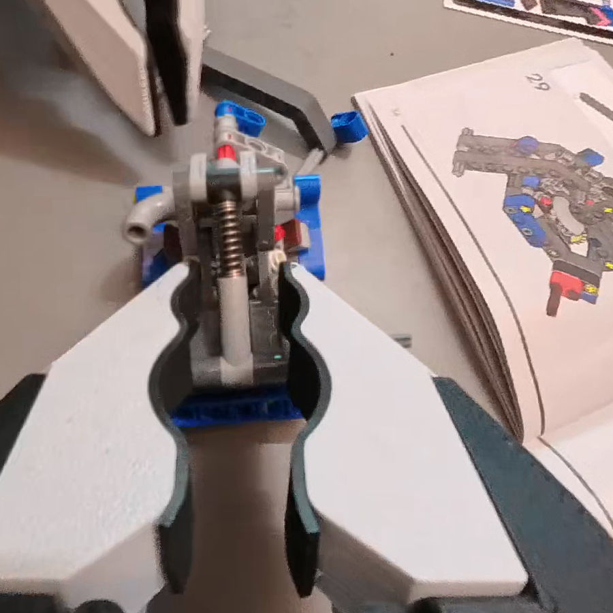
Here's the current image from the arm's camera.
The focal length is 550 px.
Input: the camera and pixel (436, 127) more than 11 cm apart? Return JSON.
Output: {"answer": true}
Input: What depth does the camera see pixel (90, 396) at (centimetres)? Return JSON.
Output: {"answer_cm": 8.5}
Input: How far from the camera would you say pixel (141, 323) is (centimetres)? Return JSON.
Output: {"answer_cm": 10.3}
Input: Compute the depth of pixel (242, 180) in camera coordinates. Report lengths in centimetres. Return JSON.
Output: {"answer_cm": 13.1}
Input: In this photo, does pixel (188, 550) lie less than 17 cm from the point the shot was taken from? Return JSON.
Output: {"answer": true}
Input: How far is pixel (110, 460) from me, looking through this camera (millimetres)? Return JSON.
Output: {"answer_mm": 74}
